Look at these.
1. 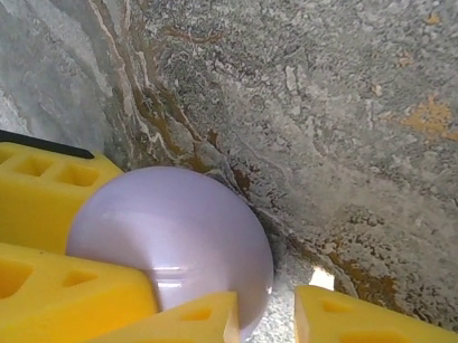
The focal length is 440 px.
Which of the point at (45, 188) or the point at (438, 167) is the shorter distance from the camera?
Closer: the point at (438, 167)
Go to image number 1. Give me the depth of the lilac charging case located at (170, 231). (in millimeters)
Roughly 93 mm.
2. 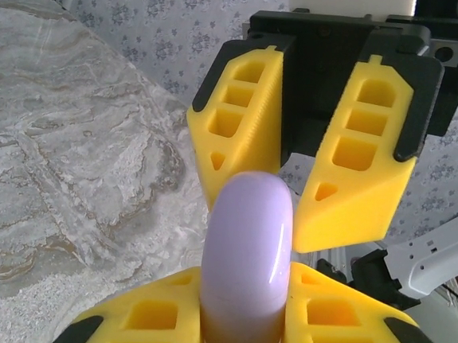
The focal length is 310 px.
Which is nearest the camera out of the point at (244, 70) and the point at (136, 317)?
The point at (136, 317) is closest.
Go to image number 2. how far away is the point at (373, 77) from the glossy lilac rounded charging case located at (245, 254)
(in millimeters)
72 mm or so.
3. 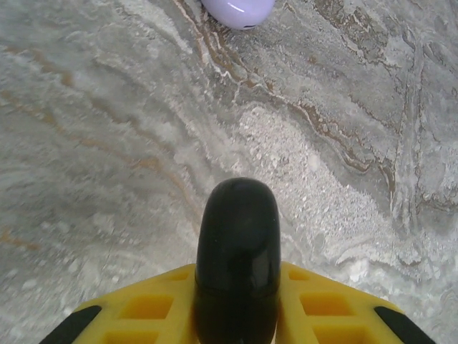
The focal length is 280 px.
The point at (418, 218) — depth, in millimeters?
Somewhere near 265 mm.
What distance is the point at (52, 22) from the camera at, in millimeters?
It's roughly 119 mm from the lens.
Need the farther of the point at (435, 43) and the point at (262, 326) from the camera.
Probably the point at (435, 43).
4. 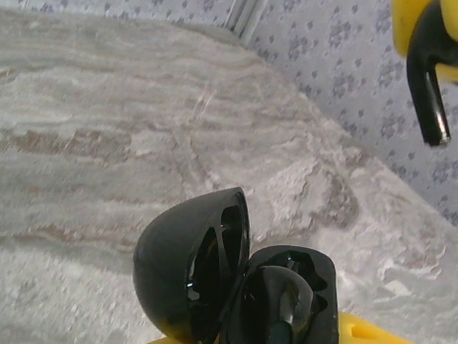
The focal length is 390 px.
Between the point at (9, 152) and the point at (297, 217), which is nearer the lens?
It's the point at (9, 152).
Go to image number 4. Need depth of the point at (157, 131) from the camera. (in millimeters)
It's about 411 mm away.
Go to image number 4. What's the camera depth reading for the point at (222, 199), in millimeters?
I'd say 85 mm.
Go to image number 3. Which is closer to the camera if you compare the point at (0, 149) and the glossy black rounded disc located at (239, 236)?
The glossy black rounded disc located at (239, 236) is closer to the camera.
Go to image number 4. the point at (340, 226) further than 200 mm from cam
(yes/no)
Yes.
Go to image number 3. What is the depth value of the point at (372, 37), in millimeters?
Around 245 mm.
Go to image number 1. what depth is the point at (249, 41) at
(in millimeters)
It's 95 mm away.
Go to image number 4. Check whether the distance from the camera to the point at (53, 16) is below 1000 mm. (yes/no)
Yes.
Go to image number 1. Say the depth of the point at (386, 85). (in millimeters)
It's 76 mm away.
